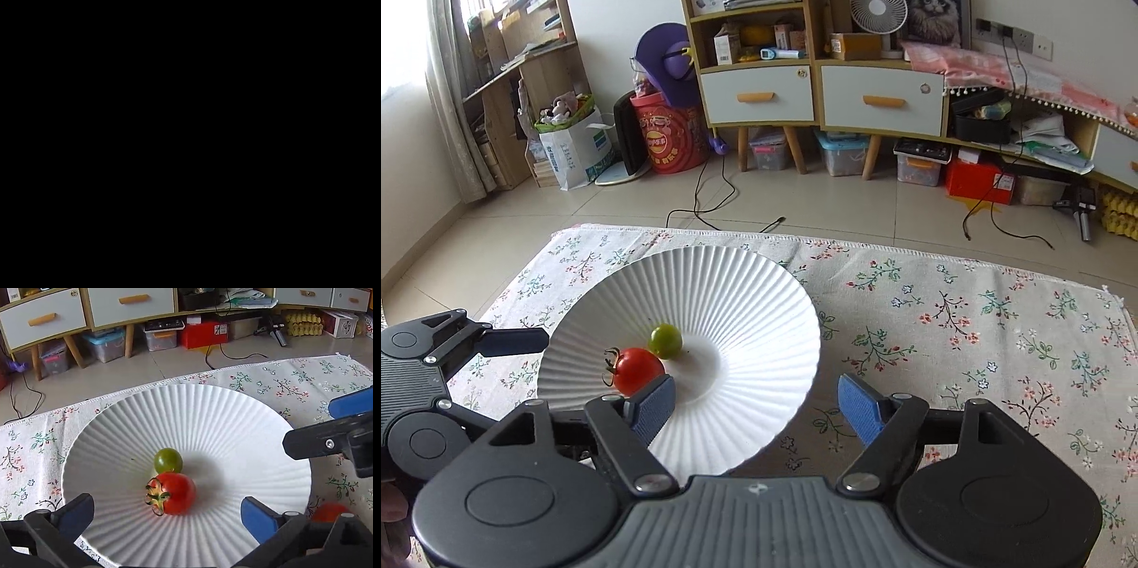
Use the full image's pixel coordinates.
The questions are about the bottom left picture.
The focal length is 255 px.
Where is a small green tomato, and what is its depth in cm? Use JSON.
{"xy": [168, 461], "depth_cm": 22.5}
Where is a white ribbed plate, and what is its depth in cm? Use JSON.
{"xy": [243, 424], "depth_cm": 25.1}
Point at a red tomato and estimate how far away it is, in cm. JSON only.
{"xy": [174, 498], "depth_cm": 19.0}
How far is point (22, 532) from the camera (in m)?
0.08
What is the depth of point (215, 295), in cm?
101.2
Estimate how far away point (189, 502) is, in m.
0.20
